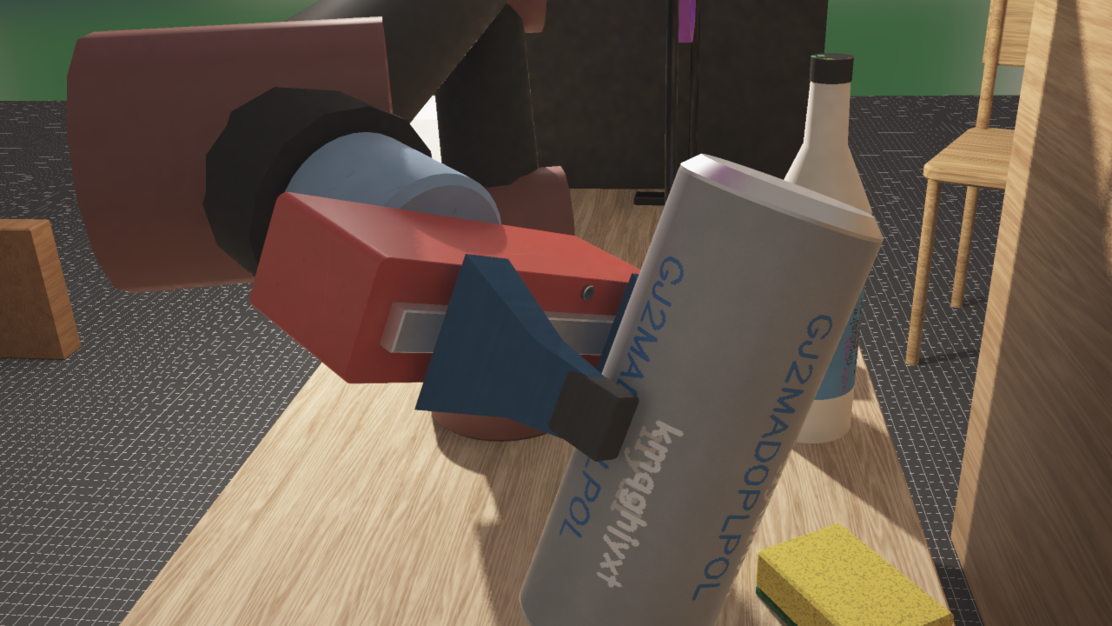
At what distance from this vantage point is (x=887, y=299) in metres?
2.574

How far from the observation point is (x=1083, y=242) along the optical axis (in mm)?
1125

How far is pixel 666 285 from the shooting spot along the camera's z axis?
23.5cm

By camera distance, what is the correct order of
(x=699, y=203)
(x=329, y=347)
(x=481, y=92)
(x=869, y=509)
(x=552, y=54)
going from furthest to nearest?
(x=552, y=54)
(x=481, y=92)
(x=869, y=509)
(x=329, y=347)
(x=699, y=203)

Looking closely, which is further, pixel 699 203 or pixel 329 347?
pixel 329 347

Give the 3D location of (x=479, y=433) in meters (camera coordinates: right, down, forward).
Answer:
(-0.063, 0.099, 0.810)

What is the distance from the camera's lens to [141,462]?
1.957 metres

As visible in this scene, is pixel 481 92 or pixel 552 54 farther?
pixel 552 54

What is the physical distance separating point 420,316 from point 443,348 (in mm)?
12

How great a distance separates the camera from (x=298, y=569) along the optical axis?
669mm

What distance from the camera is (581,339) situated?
306mm

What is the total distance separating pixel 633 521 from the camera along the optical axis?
240 mm

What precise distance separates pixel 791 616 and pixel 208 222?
1.375 ft

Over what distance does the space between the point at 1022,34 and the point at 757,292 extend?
2319 mm

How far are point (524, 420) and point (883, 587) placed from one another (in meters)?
0.413

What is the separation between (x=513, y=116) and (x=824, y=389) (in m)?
0.327

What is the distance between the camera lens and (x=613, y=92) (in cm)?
140.7

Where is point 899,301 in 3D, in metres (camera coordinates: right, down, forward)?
(0.896, -0.031, 2.561)

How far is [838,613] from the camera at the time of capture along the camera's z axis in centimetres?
56.3

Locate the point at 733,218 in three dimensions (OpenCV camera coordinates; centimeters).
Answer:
(4.0, -2.1, 22.4)

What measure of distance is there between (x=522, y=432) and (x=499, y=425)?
21 mm

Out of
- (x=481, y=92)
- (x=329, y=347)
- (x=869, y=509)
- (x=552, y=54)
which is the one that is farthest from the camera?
(x=552, y=54)
